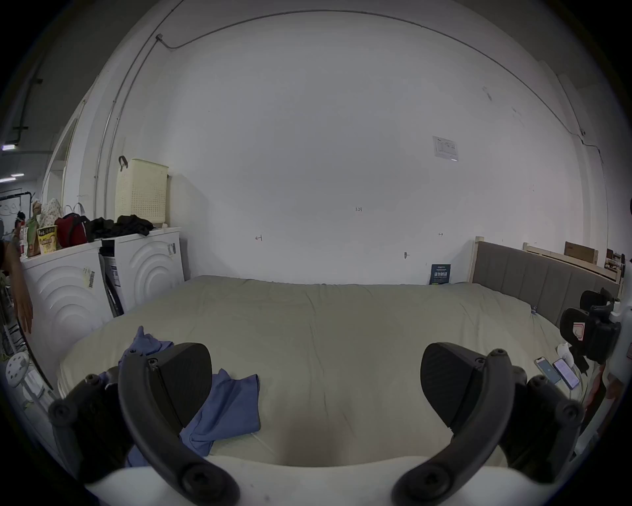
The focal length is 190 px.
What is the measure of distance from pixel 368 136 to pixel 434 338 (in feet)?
3.987

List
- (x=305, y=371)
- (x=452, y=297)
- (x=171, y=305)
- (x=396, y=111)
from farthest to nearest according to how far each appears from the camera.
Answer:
(x=396, y=111) → (x=452, y=297) → (x=171, y=305) → (x=305, y=371)

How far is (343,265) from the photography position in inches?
48.20

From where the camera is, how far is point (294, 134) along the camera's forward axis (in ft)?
3.591

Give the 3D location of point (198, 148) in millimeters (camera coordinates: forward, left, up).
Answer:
(1135, 922, 828)

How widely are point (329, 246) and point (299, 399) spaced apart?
95.2 cm

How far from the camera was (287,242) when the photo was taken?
1221 millimetres

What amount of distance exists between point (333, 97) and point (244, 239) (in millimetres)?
1201

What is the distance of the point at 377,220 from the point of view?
1.164m

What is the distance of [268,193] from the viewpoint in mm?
1175

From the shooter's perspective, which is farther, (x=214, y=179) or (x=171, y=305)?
(x=214, y=179)

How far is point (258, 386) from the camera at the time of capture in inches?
14.70

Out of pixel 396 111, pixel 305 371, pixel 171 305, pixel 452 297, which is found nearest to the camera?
pixel 305 371

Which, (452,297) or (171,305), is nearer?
(171,305)

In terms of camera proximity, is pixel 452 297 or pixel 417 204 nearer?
pixel 452 297

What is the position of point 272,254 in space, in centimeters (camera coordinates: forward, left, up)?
(124.1, 29.8, -0.6)

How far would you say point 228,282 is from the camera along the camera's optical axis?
1.076m

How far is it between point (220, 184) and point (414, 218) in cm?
138.1

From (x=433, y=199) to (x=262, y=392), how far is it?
4.611 ft

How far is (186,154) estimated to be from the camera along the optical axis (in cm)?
114.6

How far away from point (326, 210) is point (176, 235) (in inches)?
42.19

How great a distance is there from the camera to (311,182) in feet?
3.763

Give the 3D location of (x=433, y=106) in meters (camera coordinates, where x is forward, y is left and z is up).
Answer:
(0.972, -0.913, 1.150)
